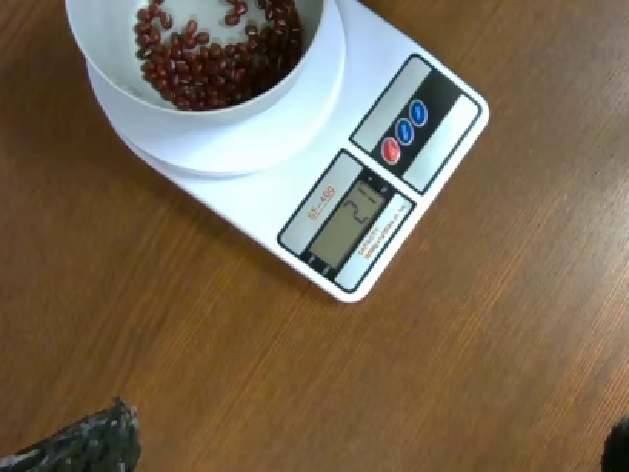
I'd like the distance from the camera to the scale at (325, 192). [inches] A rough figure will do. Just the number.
12
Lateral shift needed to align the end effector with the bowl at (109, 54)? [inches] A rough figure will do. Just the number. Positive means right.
-5
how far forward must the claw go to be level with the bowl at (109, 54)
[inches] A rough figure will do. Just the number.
8
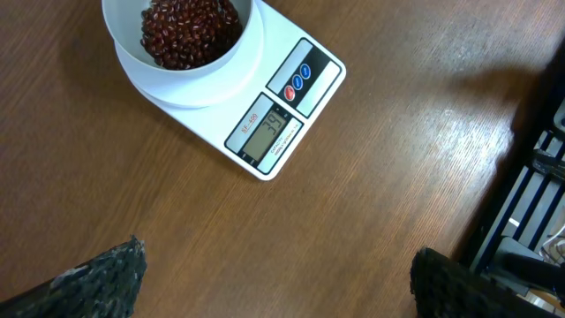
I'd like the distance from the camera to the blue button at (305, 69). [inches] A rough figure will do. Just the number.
12
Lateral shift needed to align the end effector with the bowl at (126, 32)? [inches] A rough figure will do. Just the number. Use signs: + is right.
-5
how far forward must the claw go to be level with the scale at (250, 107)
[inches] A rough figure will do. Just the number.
9
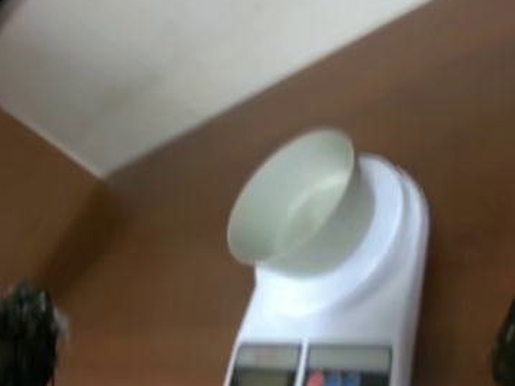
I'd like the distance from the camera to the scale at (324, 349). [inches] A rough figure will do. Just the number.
12
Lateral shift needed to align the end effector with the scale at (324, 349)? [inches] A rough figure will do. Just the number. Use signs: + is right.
+1
